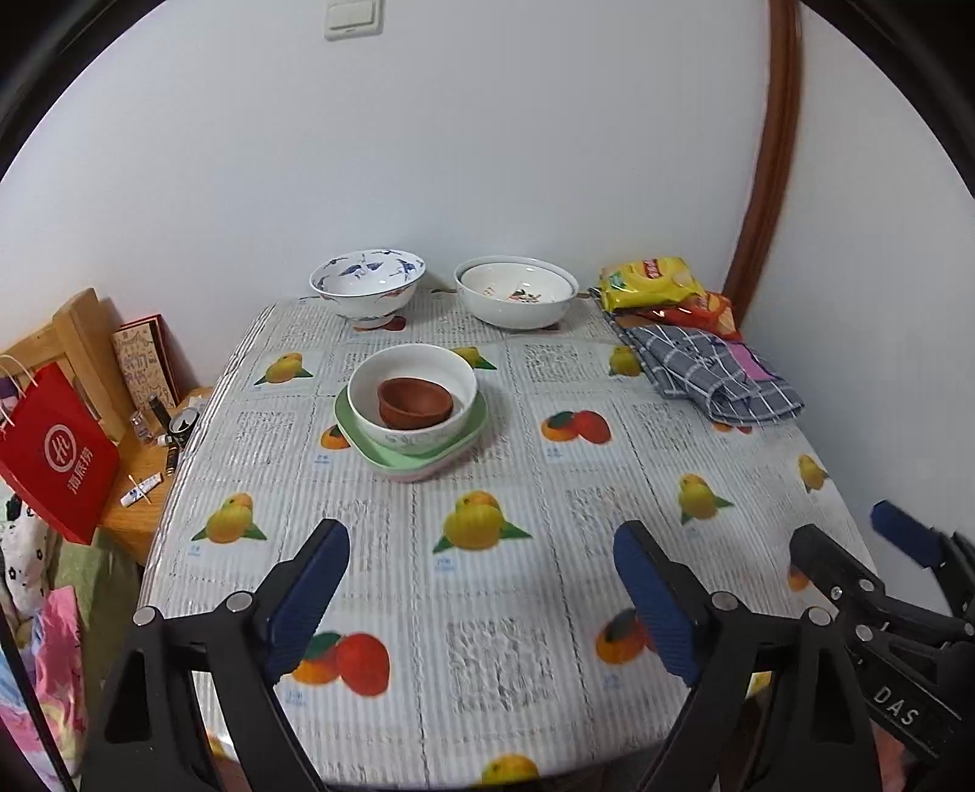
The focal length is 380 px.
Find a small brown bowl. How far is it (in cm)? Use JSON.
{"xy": [416, 403], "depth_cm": 36.4}
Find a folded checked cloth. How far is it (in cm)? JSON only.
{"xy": [707, 372], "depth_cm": 41.6}
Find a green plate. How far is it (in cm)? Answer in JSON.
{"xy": [473, 436], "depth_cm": 35.9}
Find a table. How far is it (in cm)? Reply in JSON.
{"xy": [549, 488], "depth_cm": 36.7}
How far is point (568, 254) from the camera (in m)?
0.65
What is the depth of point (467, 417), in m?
0.36
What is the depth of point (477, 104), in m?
0.44
